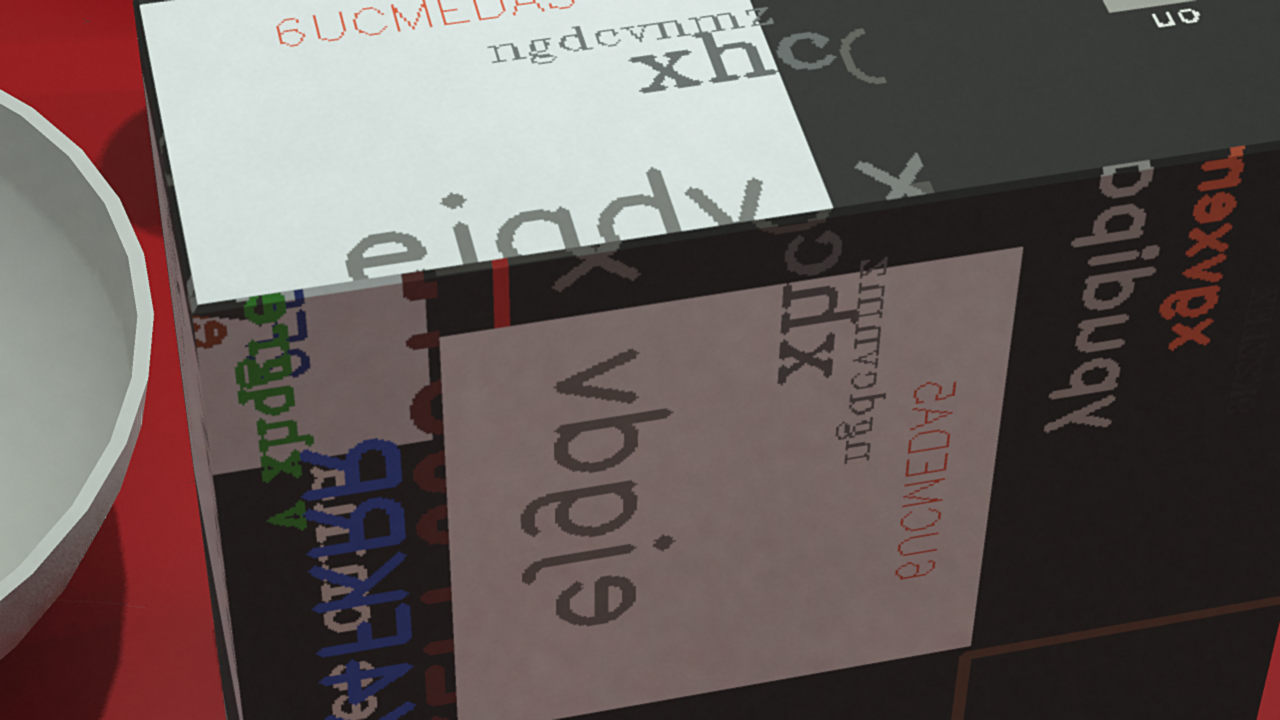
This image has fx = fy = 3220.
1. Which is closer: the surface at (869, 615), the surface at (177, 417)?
the surface at (869, 615)
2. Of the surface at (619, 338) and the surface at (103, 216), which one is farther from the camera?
the surface at (103, 216)
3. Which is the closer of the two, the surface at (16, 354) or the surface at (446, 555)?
the surface at (446, 555)
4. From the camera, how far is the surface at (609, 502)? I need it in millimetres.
roughly 425 millimeters
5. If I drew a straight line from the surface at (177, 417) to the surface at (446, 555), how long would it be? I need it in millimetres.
roughly 246 millimeters
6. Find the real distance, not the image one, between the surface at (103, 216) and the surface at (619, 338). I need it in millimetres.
roughly 238 millimeters
